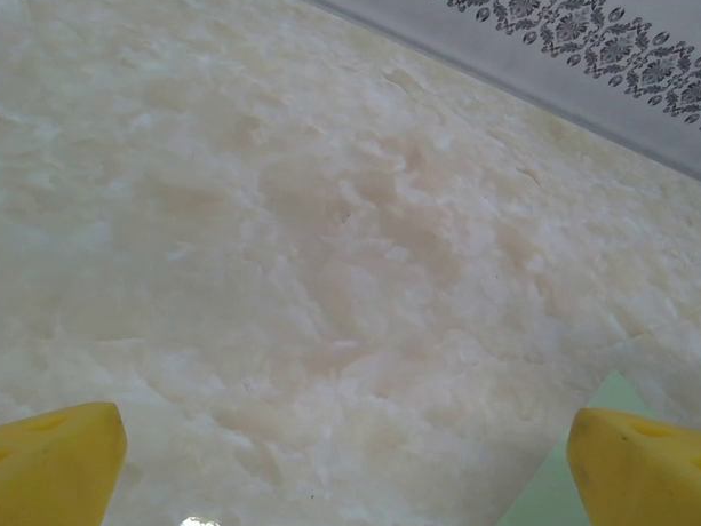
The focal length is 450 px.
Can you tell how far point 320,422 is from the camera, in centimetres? Around 26.1 centimetres
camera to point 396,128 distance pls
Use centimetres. Around 40.3 centimetres
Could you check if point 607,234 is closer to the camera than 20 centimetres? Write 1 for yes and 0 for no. 0
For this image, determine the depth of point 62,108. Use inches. Around 11.5 inches
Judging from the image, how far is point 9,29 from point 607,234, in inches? Around 20.8 inches
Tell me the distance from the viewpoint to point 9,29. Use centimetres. Around 30.5 centimetres
